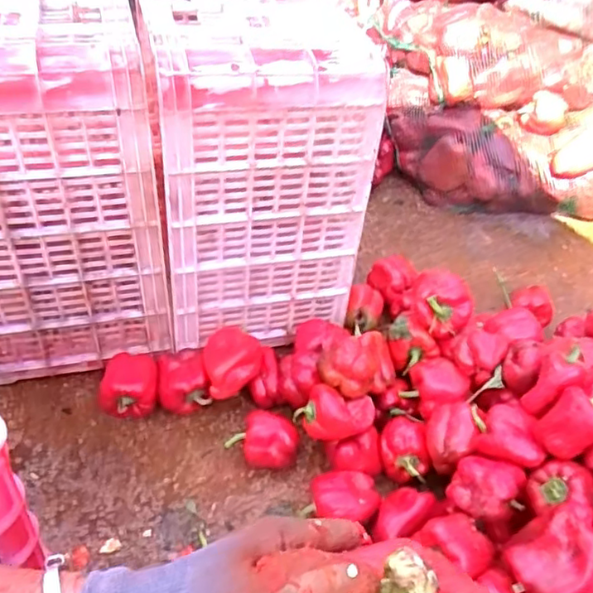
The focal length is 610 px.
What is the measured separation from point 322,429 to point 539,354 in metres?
0.312

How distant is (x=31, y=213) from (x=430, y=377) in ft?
1.922

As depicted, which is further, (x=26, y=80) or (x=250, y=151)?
(x=250, y=151)

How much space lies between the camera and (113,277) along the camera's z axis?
879 mm

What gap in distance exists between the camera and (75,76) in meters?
0.698

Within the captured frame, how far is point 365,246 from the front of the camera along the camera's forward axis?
1313mm

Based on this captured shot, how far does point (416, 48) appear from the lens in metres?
1.428

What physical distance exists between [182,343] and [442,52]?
87.4 cm

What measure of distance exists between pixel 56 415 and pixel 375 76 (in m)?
0.683

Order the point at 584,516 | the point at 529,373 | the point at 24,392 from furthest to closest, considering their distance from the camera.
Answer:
the point at 24,392, the point at 529,373, the point at 584,516

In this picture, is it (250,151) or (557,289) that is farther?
(557,289)

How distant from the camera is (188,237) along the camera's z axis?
858 mm

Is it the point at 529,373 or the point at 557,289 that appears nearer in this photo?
the point at 529,373

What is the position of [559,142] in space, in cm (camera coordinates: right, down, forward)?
(60.1, -35.1, 138.3)

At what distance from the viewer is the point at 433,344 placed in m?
0.943

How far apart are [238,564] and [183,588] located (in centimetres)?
2.5

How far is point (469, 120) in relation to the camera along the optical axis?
1369 millimetres

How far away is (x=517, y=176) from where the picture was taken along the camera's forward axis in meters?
1.348

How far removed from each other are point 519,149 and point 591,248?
29.2 centimetres

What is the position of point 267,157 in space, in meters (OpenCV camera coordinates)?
(-0.037, -0.183, 0.807)

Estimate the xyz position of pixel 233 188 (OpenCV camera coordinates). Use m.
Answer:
(-0.085, -0.146, 0.828)

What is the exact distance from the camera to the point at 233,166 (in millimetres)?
802

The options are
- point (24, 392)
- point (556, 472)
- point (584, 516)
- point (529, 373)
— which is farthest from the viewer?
point (24, 392)
